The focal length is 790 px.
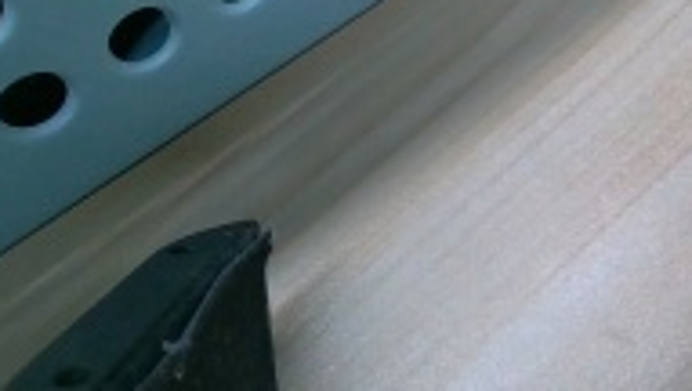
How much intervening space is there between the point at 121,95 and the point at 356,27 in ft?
0.136

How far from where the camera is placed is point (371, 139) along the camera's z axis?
124 millimetres

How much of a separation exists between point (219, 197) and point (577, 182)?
0.054m

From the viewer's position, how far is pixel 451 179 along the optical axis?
118 mm

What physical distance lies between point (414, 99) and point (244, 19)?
2.9 centimetres

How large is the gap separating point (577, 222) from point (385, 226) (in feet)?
0.092

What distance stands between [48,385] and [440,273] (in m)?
0.059

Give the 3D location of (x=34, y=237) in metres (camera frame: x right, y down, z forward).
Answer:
(-0.044, 0.006, 0.123)

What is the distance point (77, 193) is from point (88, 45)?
0.025 m

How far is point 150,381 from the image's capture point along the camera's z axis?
6.8cm

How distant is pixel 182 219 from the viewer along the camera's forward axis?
4.80 inches

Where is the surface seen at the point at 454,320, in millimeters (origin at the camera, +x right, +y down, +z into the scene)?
(15, 17, 107)

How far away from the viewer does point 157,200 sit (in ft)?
0.407

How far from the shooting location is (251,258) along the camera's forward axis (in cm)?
8.9

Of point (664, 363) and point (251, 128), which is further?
point (251, 128)

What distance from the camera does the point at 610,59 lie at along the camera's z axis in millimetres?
125

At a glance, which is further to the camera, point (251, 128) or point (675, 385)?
point (251, 128)

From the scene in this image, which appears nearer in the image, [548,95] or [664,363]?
[664,363]

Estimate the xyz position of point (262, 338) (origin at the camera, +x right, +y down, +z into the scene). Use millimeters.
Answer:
(-9, 16, 93)

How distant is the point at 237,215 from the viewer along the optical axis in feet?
0.397

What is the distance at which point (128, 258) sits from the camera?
0.120 metres
